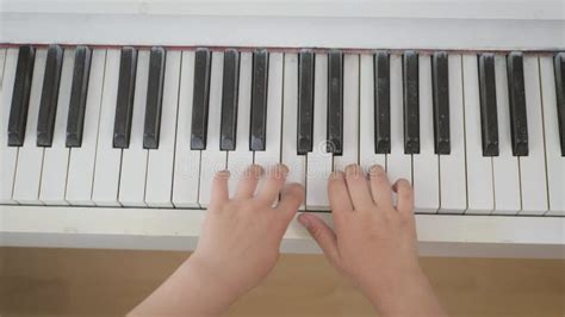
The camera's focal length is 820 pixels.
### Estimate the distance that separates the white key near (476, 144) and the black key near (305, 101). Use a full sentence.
The vector from the white key near (476, 144) to the black key near (305, 101) has a length of 6.3 in.

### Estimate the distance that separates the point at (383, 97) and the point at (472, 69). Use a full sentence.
The vector from the point at (383, 97) to the point at (472, 69) has a length of 3.5 in.

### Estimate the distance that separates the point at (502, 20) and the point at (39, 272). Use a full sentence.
The vector from the point at (502, 20) to the point at (39, 272) has a length of 22.6 in.

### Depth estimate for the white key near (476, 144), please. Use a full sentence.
The white key near (476, 144) appears at a camera distance of 29.3 in.

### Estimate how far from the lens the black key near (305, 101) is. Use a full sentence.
From where the picture was taken, the black key near (305, 101) is about 29.3 in away.

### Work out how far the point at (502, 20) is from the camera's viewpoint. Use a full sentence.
The depth of the point at (502, 20) is 28.9 in.

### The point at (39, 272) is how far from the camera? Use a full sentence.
The estimated depth of the point at (39, 272) from the camera is 36.9 in.

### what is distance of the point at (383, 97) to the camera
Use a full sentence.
Relative to the camera, the point at (383, 97) sits at a depth of 29.3 in.

